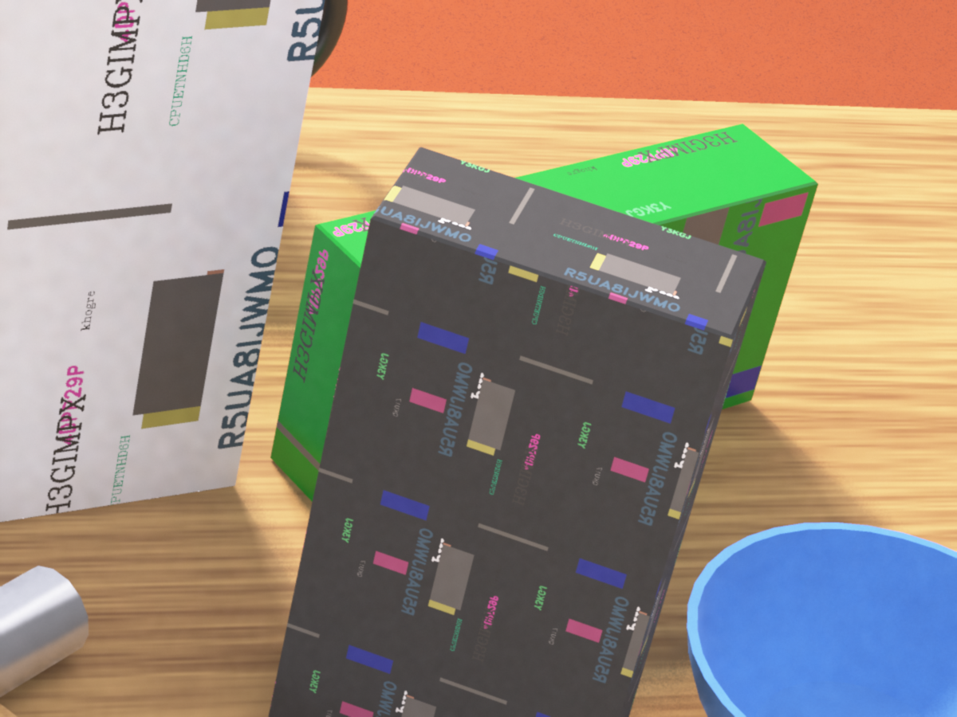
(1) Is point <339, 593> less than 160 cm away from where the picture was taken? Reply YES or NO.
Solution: YES
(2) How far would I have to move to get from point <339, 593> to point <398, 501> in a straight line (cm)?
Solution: 3.8
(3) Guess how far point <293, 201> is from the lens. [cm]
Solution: 104.3
